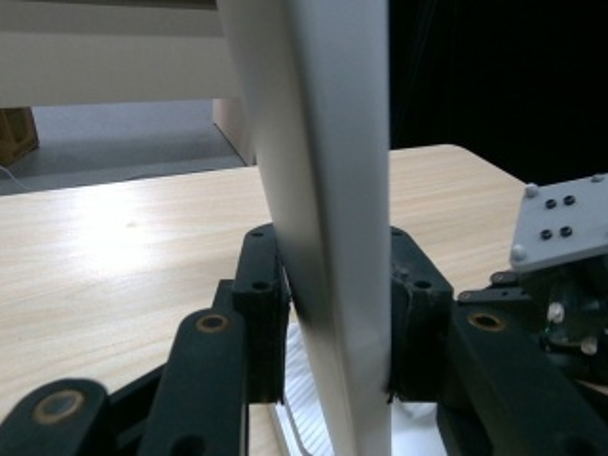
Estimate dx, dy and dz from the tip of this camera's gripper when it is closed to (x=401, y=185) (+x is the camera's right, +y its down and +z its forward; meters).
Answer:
(0.117, -0.062, 0.412)

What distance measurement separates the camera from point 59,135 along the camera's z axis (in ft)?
6.32

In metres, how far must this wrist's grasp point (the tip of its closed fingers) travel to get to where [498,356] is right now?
0.06

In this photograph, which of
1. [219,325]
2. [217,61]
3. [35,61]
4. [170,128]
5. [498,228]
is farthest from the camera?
[170,128]

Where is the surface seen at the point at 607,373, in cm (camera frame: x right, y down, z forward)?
(12.3, 5.9, 16.9)

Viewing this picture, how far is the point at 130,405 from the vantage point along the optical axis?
0.210ft

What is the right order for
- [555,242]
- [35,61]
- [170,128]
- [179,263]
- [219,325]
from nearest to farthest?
[219,325]
[555,242]
[179,263]
[35,61]
[170,128]

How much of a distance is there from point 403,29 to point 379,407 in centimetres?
154.1

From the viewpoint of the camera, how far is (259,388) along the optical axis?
8.1cm

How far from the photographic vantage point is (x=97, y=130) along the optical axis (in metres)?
2.03

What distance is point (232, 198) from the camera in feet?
1.47

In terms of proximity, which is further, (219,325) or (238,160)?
(238,160)

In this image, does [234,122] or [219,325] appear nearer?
[219,325]

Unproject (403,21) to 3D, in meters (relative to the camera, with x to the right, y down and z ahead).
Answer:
(0.336, -0.696, 1.398)

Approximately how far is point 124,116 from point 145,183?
2.02m

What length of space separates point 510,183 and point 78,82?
1.40m

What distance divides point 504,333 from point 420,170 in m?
0.53

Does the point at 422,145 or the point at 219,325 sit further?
the point at 422,145

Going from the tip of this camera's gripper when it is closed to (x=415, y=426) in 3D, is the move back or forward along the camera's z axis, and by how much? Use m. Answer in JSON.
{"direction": "forward", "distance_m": 0.129}

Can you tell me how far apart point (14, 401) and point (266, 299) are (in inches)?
9.70

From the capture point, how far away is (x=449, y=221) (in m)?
0.47

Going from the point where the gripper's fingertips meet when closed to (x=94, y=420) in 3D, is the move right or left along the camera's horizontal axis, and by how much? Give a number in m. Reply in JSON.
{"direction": "left", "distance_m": 0.032}

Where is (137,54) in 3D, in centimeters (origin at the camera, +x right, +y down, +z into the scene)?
(-57.9, -60.6, 141.1)

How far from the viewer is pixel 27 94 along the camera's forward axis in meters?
1.33

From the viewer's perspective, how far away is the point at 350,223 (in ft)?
0.19

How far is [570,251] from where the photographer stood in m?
0.16

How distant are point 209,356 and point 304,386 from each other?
0.662ft
